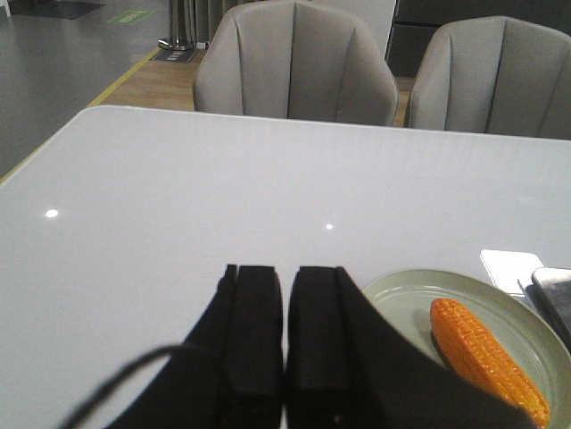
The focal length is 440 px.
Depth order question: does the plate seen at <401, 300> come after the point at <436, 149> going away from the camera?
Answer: no
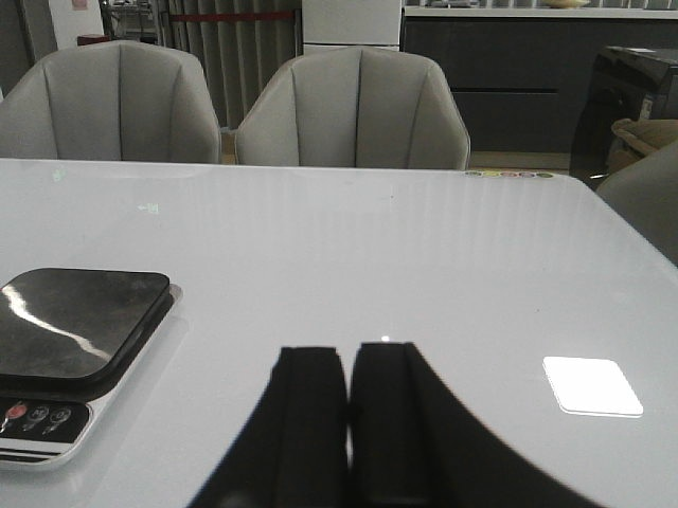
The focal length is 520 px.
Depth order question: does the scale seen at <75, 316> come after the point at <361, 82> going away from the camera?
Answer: no
